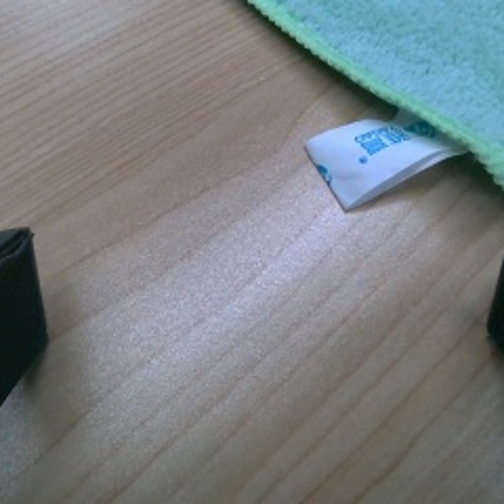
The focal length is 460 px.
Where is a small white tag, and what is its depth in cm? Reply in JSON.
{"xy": [368, 154], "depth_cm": 10.7}
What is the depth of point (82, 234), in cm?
10.4
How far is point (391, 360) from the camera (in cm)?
9.4
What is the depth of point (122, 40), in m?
0.127
